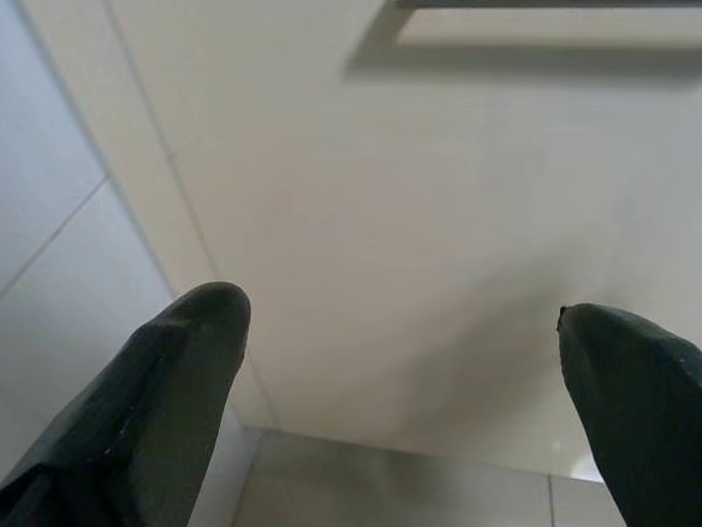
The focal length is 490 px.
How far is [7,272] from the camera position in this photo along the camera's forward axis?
34.2cm

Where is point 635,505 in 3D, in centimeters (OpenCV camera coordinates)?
(4.5, 3.8, 7.4)

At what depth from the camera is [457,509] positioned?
2.516 ft

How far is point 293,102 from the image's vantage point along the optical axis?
340 mm

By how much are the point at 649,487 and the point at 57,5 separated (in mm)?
405

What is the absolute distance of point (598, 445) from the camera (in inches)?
3.34

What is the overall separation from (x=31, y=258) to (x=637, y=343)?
40.1cm

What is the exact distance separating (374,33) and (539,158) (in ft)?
0.457

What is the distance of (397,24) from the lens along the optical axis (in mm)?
280

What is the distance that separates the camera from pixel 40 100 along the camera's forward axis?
1.164 ft

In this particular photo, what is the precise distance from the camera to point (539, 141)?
0.321 m

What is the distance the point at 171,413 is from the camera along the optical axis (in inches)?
2.62

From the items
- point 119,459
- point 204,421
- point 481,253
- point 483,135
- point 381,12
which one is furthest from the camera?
point 481,253

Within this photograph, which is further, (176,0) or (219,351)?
(176,0)

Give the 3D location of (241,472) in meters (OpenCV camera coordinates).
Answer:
(-0.179, 0.340, 0.779)

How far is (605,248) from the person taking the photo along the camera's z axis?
379 millimetres

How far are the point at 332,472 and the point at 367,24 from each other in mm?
710

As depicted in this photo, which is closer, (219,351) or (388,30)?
(219,351)

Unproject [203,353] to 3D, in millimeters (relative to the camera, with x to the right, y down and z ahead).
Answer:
(-24, 15, 79)

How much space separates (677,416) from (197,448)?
71 mm

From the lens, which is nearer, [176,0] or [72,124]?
[176,0]

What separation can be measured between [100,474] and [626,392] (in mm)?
77

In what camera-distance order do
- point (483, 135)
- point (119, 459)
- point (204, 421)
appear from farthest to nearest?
point (483, 135) → point (204, 421) → point (119, 459)
